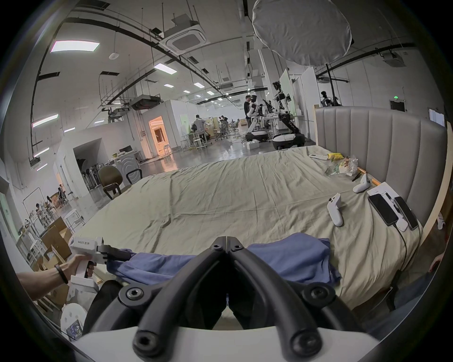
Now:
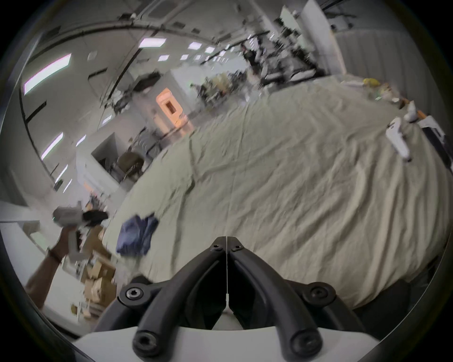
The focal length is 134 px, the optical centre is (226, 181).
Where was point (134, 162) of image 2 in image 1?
[113, 179]
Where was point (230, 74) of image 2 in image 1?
[221, 120]
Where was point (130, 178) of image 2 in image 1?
[104, 192]
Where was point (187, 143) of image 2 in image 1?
[168, 182]
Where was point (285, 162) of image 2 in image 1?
[240, 221]
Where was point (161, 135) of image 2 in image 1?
[142, 158]
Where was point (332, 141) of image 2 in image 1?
[278, 210]
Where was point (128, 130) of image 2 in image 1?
[114, 142]
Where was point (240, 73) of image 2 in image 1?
[231, 120]
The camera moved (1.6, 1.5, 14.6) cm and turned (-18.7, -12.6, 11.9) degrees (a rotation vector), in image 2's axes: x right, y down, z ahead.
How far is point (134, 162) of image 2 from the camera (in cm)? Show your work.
Same point in image 1: (113, 179)
Lens distortion: too large to triangulate
Depth ~ 161.0 cm
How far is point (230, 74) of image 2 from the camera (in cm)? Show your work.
Same point in image 1: (221, 120)
Lens distortion: too large to triangulate
Depth ~ 529.3 cm
